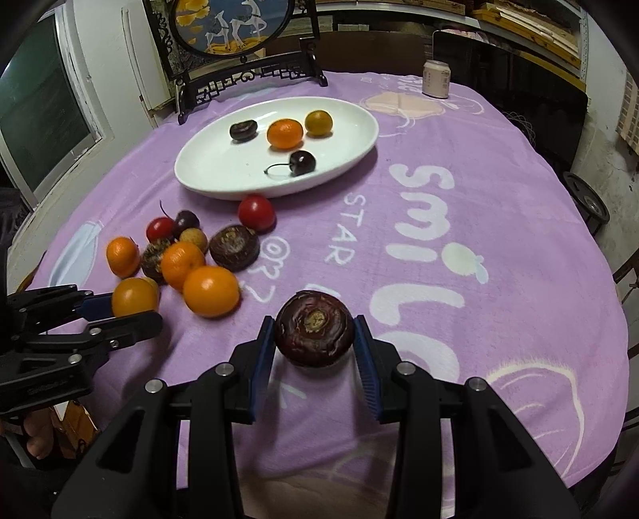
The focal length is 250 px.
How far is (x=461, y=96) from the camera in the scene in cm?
42.3

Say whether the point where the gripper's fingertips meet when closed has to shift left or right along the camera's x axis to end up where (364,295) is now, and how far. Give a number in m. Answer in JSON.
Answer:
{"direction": "right", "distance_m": 0.032}

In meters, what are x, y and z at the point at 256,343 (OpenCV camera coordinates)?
(-0.025, 0.034, 0.095)

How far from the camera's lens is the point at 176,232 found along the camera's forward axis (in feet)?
0.657

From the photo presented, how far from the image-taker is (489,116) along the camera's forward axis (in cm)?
34.0

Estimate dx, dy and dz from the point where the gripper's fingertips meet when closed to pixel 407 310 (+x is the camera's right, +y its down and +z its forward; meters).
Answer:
(0.059, -0.004, 0.024)

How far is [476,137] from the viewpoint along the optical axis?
0.285 meters

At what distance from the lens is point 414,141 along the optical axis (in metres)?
0.283

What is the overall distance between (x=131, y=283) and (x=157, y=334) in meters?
0.040

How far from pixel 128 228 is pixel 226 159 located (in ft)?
0.515

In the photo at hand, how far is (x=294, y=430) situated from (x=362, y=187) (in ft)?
0.701

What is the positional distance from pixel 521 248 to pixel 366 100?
387 millimetres

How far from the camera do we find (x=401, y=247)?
0.604 ft

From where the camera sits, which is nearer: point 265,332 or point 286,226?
point 265,332

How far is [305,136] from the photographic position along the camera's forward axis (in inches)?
11.75

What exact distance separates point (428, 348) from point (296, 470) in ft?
0.351

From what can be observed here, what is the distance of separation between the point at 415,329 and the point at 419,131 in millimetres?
292

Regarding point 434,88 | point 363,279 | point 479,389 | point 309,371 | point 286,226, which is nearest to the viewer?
point 479,389

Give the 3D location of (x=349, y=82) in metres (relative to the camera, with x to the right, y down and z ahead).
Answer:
(0.083, -0.448, 0.497)

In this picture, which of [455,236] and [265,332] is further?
[455,236]

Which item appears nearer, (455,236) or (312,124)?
(455,236)

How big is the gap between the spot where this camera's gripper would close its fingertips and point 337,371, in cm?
3.2

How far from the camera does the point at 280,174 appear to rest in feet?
0.821

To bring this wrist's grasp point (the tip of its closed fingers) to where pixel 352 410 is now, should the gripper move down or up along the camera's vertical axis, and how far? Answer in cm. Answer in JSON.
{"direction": "down", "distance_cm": 4.8}

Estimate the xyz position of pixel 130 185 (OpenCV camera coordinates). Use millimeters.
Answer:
(-313, -127, 311)

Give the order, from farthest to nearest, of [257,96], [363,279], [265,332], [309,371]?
1. [257,96]
2. [363,279]
3. [309,371]
4. [265,332]

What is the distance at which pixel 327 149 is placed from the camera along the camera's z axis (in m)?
0.273
